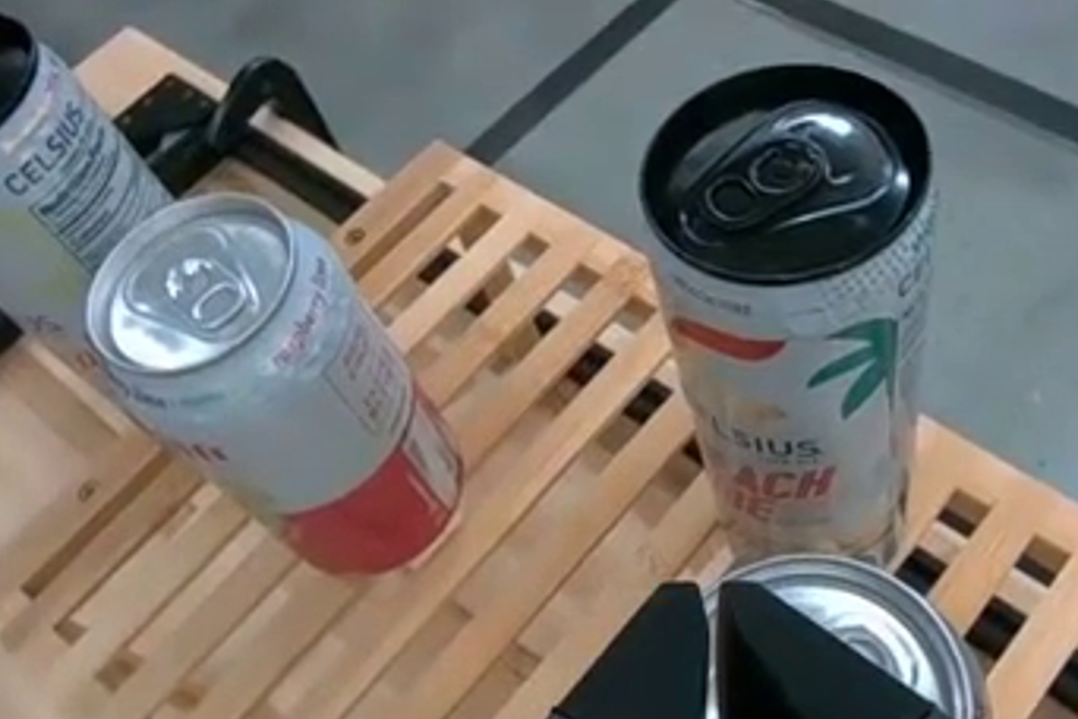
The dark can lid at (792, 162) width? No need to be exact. Roughly 54 mm.
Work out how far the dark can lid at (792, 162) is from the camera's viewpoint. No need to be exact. That's 193 mm.
